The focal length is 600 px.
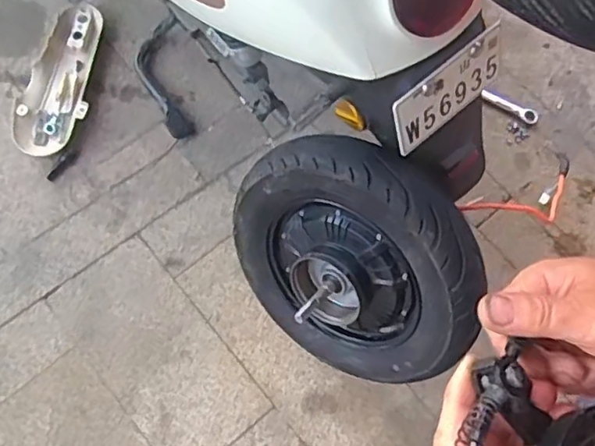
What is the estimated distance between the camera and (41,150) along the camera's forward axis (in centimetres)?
111.1

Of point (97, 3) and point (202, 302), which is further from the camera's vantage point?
point (97, 3)

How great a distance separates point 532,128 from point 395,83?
1.926 feet

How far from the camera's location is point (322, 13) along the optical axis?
2.029 feet

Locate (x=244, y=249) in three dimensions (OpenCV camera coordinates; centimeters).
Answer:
(-8.4, 4.3, 95.3)

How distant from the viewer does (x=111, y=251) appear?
1.08 m

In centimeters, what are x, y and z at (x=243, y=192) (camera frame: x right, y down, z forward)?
(-8.1, -4.5, 89.5)

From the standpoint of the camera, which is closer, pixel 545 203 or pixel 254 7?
pixel 254 7

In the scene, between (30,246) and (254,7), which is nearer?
(254,7)

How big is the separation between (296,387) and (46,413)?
418mm

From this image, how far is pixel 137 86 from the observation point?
3.820 ft

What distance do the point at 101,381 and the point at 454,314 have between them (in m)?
0.61

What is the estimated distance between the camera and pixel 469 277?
30.03 inches

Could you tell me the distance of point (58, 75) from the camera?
1166mm

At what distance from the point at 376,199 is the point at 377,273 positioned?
0.427 feet

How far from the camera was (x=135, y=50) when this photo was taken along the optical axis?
1199 millimetres

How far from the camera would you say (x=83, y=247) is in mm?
1082

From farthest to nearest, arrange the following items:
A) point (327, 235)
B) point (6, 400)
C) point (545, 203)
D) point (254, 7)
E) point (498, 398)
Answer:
point (545, 203) → point (6, 400) → point (327, 235) → point (254, 7) → point (498, 398)

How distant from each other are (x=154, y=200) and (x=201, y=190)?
0.289ft

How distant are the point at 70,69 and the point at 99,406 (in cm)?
63.8

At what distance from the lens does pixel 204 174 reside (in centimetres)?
113.6

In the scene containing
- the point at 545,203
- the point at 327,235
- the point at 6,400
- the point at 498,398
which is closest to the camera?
the point at 498,398

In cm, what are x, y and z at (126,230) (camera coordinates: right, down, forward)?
(-31.3, 1.4, 109.7)
